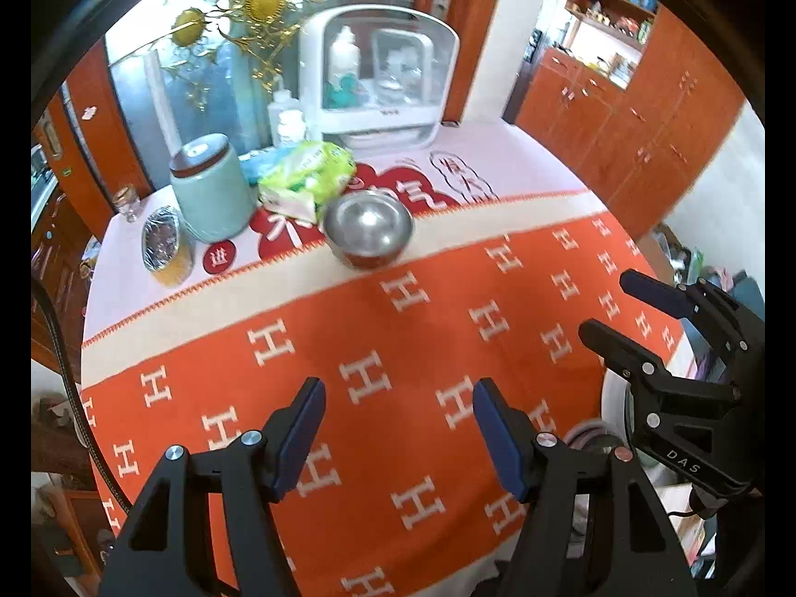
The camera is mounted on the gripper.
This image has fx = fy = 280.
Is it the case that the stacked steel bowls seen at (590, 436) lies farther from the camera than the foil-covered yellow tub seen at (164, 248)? No
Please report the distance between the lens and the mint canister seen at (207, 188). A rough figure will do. The camera is 27 centimeters from the mint canister seen at (207, 188).
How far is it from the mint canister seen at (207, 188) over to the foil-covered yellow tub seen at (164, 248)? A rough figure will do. My estimate is 11 centimeters.
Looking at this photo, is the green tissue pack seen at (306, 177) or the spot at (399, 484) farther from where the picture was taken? Farther: the green tissue pack seen at (306, 177)
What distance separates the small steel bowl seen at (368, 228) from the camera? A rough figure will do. 35 centimeters or so.
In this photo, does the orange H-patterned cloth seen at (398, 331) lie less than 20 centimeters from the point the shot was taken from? No
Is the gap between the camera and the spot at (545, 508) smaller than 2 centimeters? No
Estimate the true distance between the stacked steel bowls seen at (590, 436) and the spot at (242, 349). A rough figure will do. Straight line: 40 centimeters.
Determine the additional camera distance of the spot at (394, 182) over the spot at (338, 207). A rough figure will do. That's about 12 centimeters.
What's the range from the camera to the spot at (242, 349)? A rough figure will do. The spot at (242, 349) sits about 29 centimeters away.
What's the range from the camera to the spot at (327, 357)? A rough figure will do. Roughly 30 centimeters.
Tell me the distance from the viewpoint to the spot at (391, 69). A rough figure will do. Somewhere near 35 centimeters.
